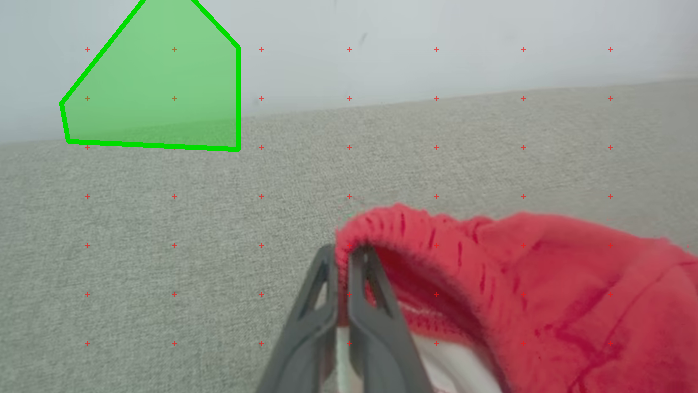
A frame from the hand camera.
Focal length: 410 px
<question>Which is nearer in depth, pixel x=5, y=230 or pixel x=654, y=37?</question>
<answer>The nearer one is pixel x=5, y=230.</answer>
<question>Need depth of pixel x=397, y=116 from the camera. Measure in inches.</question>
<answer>About 12.6 in.</answer>
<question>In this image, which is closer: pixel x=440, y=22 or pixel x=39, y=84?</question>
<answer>Closer: pixel x=39, y=84</answer>
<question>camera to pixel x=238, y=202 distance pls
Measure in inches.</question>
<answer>8.7 in from the camera.</answer>
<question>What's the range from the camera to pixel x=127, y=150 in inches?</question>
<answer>The camera is 10.0 in from pixel x=127, y=150.</answer>
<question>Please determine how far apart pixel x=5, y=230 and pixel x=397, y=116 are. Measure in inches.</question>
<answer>I get 10.1 in.</answer>
